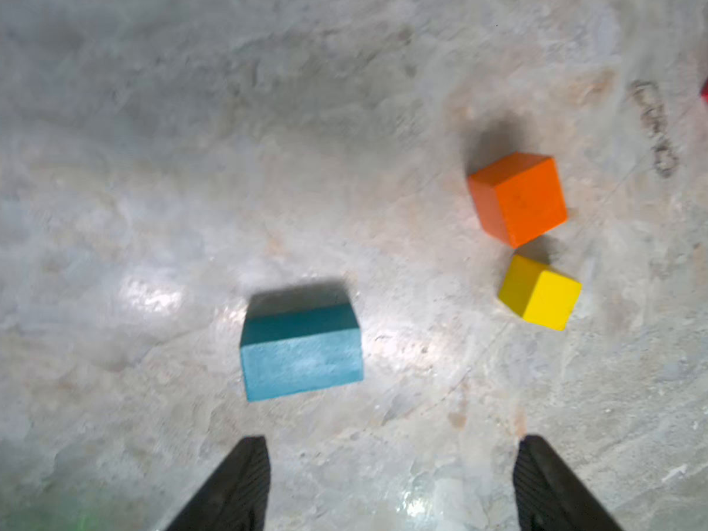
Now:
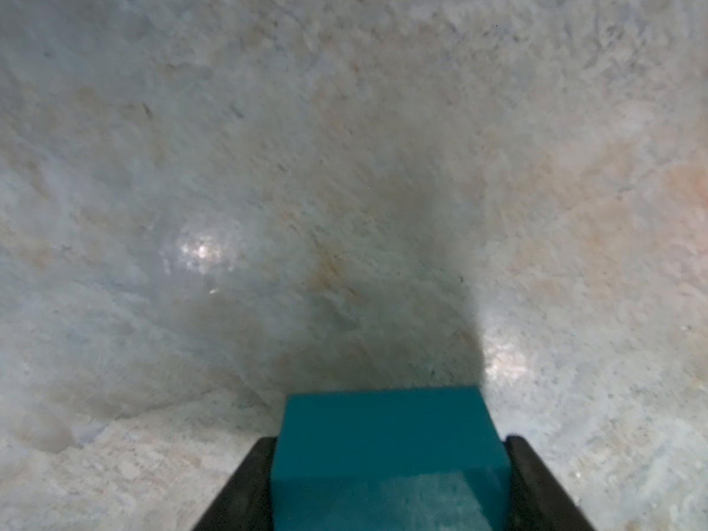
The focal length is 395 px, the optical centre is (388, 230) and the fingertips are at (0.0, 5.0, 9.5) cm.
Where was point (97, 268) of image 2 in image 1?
[146, 255]
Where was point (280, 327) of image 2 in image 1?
[250, 279]
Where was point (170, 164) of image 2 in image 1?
[187, 196]
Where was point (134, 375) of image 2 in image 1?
[166, 316]
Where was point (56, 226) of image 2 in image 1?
[124, 234]
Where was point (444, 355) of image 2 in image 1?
[342, 286]
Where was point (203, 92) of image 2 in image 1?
[204, 160]
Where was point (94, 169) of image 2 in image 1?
[146, 202]
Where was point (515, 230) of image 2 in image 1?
[368, 215]
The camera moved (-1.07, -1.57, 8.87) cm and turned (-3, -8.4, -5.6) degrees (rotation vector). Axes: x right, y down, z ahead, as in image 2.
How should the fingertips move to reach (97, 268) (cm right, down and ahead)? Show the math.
Same point in image 1: (146, 255)
Lens distortion: small
Corrected for the turn = (146, 255) rotated by (3, 8.4, 5.6) degrees = (219, 214)
Shift in x = 219 − 97 = 122 px
Pixels from centre = 219 − 388 = -169 px
Depth = (focal length × move right − pixels from centre × move ahead) ÷ shift = (395 × (-1.07) − (-169) × 8.87) ÷ 122 = (-422.65 − (-1499.03)) ÷ 122 = 1076.38 ÷ 122 = 8.8 cm
Right of the camera = (x − centre x) × depth ÷ focal length = (97 − 388) × 8.8 ÷ 395 = -6.5 cm
Down from the camera = (y − centre y) × depth ÷ focal length = (268 − 230) × 8.8 ÷ 395 = 0.8 cm
From the fingertips = (right, down, depth) − fingertips = (-6.5, 0.8, 8.8) − (0.0, 5.0, 9.5) = (-6.5, -4.2, -0.7) cm
Would the fingertips close on that exact spot? no
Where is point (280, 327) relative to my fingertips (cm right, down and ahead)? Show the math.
Same point in image 1: (250, 279)
Lens distortion: small
Corrected for the turn = (250, 279) rotated by (3, 8.4, 5.6) degrees = (310, 246)
Shift in y = 246 − 327 = -81 px
Pixels from centre = 246 − 230 = 16 px
Depth = (focal length × move down − pixels from centre × move ahead) ÷ shift = (395 × (-1.57) − 16 × 8.87) ÷ (-81) = (-620.15 − 141.92) ÷ (-81) = -762.07 ÷ (-81) = 9.4 cm
Right of the camera = (x − centre x) × depth ÷ focal length = (280 − 388) × 9.4 ÷ 395 = -2.6 cm
Down from the camera = (y − centre y) × depth ÷ focal length = (327 − 230) × 9.4 ÷ 395 = 2.3 cm
From the fingertips = (right, down, depth) − fingertips = (-2.6, 2.3, 9.4) − (0.0, 5.0, 9.5) = (-2.6, -2.7, -0.1) cm
Would the fingertips close on that exact spot? no
